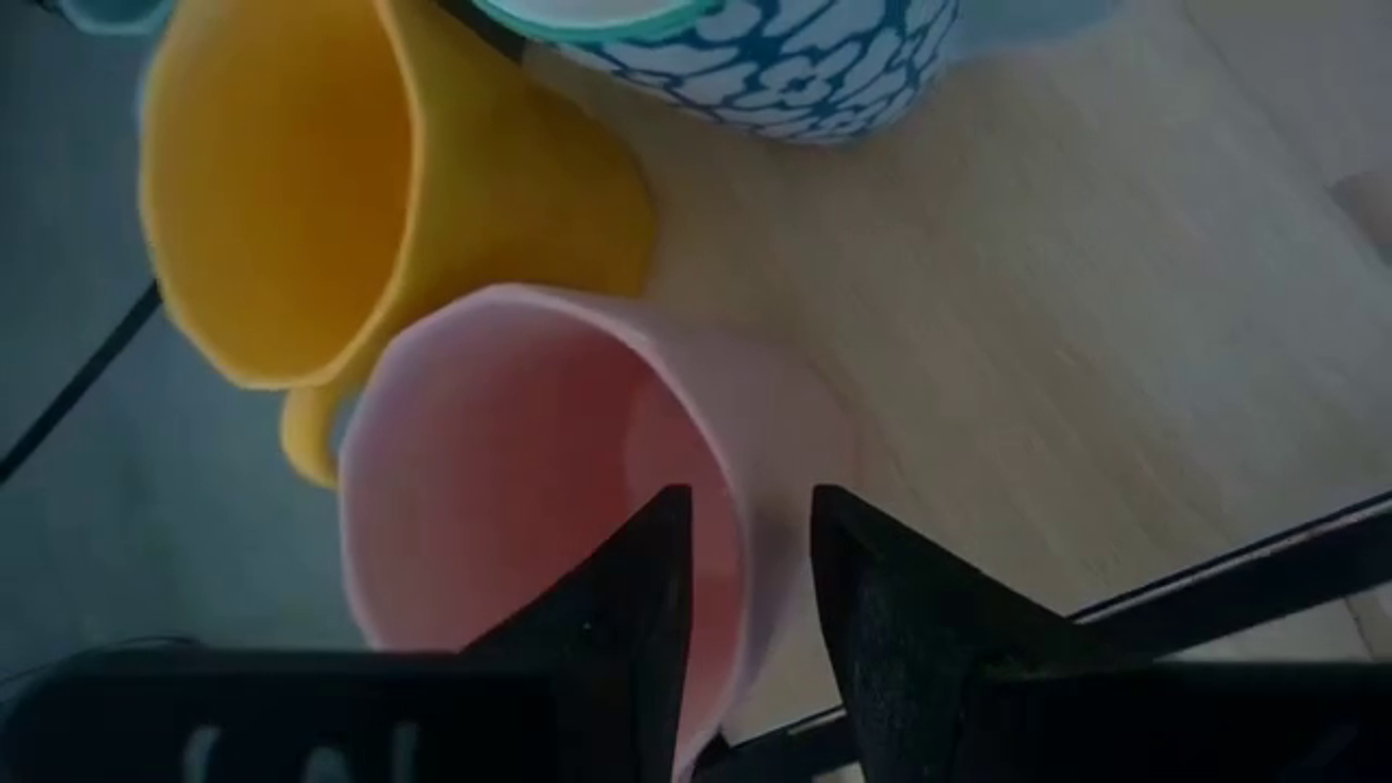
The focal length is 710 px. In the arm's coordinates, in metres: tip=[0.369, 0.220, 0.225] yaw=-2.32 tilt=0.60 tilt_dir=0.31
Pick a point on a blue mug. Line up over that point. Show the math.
Blue mug: pixel (805, 72)
Spot straight below the gripper: (907, 452)
Error right in the image ≈ 0.000 m
Error up in the image ≈ 0.072 m
Image right, in the arm's axes = (cos(yaw), sin(yaw)) = (cos(-2.32), sin(-2.32)) = (-0.681, -0.732)
Image up, in the arm's axes = (-sin(yaw), cos(yaw)) = (0.732, -0.681)
Move = error right · image right + error up · image up = 0.000 · (-0.681, -0.732) + 0.072 · (0.732, -0.681) = (0.053, -0.049) m
Goal = tip + move = (0.369, 0.220) + (0.053, -0.049) = (0.422, 0.171) m
Distance to move = √(0.053² + (-0.049)²) = 0.072 m
Lined up before moving (within 0.02 m)? 0.072 ≥ 0.02, so no
